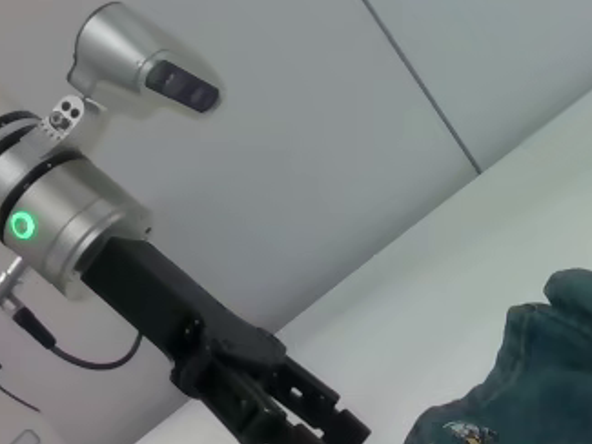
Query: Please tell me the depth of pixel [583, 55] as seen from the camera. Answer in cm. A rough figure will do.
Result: The camera is 94 cm from pixel [583, 55].
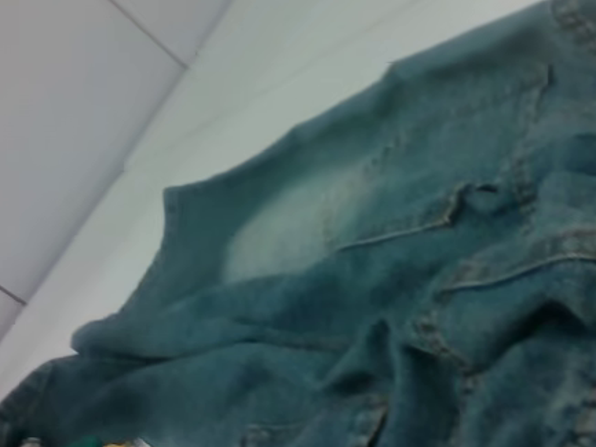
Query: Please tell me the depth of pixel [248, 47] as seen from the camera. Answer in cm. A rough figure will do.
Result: The camera is 96 cm from pixel [248, 47].
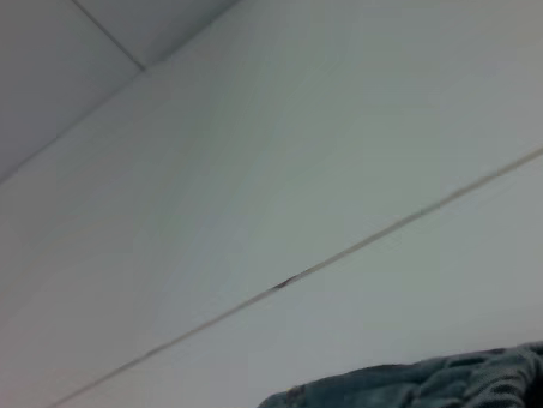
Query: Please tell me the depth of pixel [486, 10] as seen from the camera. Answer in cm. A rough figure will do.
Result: The camera is 48 cm from pixel [486, 10].
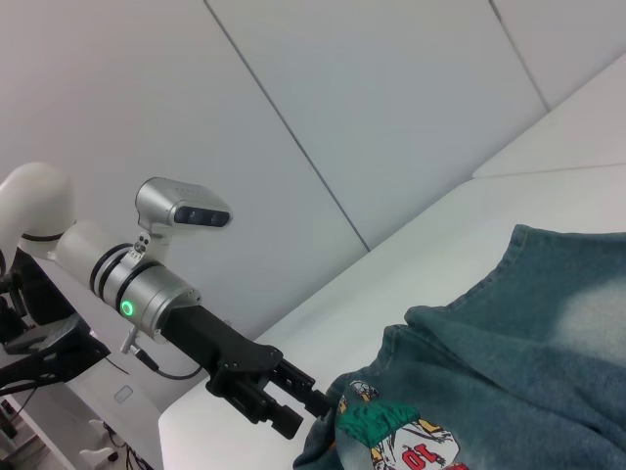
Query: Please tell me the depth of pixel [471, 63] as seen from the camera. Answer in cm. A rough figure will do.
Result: The camera is 96 cm from pixel [471, 63].
